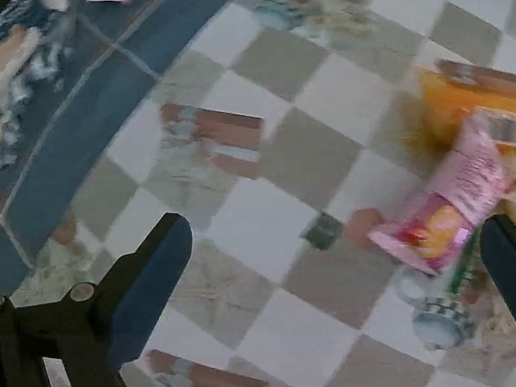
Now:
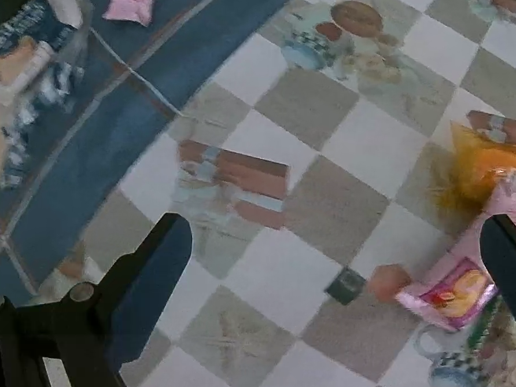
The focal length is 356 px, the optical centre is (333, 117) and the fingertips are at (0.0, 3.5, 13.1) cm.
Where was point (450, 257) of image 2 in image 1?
[422, 196]
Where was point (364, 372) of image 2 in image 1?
[347, 320]
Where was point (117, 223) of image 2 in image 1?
[105, 187]
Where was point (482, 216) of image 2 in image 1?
[452, 155]
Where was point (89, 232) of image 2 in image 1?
[79, 199]
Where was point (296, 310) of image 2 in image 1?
[275, 257]
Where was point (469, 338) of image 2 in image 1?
[451, 282]
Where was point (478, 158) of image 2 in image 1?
[446, 102]
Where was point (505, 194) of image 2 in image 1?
[473, 132]
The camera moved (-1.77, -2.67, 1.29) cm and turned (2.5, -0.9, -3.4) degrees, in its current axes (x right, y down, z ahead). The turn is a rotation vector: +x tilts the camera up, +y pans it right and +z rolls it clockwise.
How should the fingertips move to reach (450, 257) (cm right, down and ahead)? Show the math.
In image 1: (422, 196)
Lens distortion: too large to triangulate
Depth: about 21.0 cm
Right of the camera: about 7.6 cm
Down from the camera: about 9.1 cm
From the fingertips = (right, down, depth) - fingertips = (7.6, 9.1, 21.0) - (0.0, 3.5, 13.1) = (7.6, 5.6, 7.9) cm
Would closing now pinch that exact spot? no
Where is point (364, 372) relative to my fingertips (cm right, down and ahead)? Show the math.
In image 1: (347, 320)
Lens distortion: too large to triangulate
Depth: about 20.1 cm
Right of the camera: about 2.2 cm
Down from the camera: about 17.8 cm
From the fingertips = (right, down, depth) - fingertips = (2.2, 17.8, 20.1) - (0.0, 3.5, 13.1) = (2.2, 14.3, 7.0) cm
Would closing now pinch that exact spot? no
